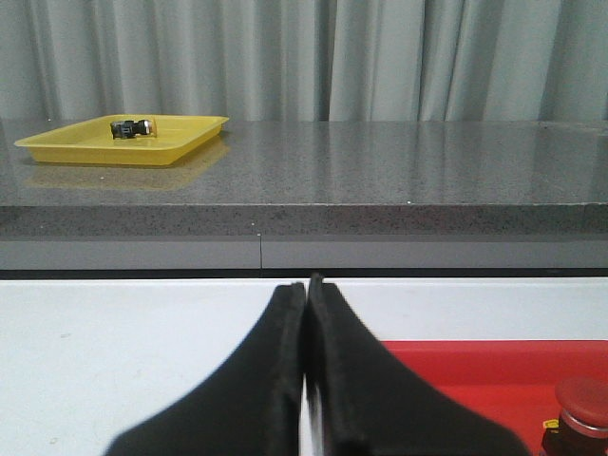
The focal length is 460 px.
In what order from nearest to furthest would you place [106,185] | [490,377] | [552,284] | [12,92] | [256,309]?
[490,377] → [256,309] → [552,284] → [106,185] → [12,92]

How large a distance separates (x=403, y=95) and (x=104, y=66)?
0.718 meters

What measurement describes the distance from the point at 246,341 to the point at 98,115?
1.220 metres

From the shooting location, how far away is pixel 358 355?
0.271 ft

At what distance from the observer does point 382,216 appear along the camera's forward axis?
21.37 inches

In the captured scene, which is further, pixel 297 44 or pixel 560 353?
pixel 297 44

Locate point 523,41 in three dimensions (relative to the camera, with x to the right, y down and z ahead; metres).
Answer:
(0.510, -0.385, 1.093)

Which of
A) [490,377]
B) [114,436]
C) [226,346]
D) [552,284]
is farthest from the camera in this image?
[552,284]

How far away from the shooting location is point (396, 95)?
1.094m

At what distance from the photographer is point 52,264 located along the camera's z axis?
1.905 feet

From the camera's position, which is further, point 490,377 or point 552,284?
point 552,284

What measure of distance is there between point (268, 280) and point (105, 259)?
202 millimetres

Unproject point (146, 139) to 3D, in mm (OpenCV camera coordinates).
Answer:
(-307, -132, 909)

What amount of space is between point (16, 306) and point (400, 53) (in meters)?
0.890

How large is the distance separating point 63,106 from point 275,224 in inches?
33.15

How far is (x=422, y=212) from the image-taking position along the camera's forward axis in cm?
54.1

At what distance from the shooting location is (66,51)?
109.2 centimetres

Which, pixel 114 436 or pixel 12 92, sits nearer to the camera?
pixel 114 436

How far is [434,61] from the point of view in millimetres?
1073

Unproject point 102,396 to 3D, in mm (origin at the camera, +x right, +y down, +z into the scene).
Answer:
(-165, 155, 383)

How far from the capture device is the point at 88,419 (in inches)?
14.17

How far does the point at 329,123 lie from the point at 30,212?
2.264 feet

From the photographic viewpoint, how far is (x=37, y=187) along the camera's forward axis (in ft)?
1.993
